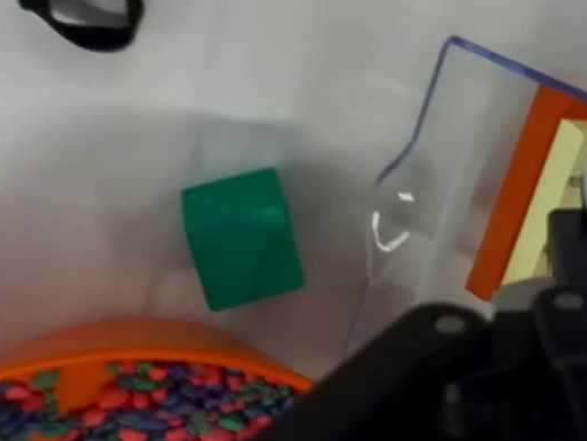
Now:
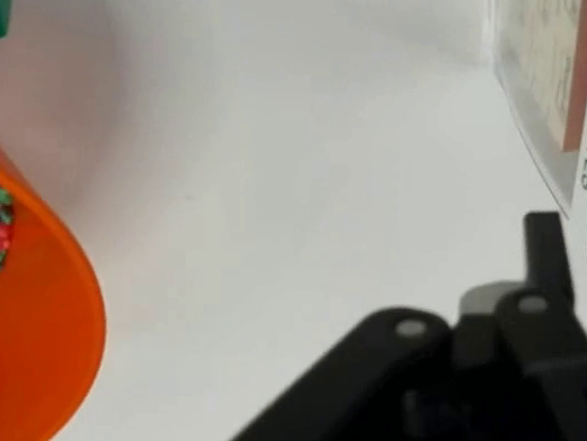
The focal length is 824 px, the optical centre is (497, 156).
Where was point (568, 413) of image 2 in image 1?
on the gripper
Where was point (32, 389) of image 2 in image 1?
out of view
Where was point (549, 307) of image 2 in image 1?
on the gripper
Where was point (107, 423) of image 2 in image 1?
out of view
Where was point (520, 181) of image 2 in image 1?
out of view
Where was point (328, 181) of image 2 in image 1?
hidden
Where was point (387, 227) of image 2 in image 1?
out of view
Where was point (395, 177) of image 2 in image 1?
out of view
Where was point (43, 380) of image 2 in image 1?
out of view
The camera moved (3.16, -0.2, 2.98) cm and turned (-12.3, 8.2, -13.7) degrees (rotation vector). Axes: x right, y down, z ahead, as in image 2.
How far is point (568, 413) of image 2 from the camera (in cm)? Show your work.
Match in image 1: it moves with the camera, so can't triangulate
Depth by eye ≈ 9.4 cm
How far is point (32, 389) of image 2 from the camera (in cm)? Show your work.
Match in image 1: out of view, so can't triangulate
Depth by eye ≈ 26.1 cm
